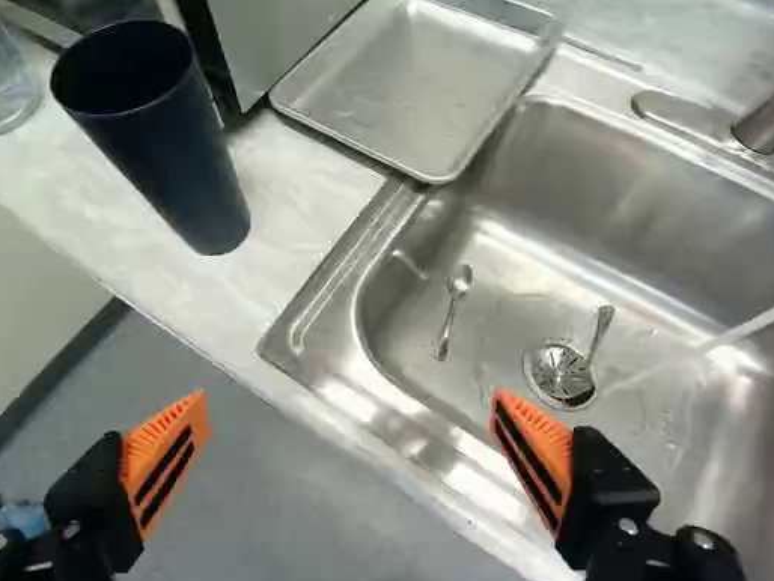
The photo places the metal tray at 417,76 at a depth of 440 mm.
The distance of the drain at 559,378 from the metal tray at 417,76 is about 456 mm.
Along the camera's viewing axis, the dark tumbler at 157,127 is 212 mm out.
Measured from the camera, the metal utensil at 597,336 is 538 mm away.
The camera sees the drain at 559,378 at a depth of 523 mm.
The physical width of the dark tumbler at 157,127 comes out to 80 mm.
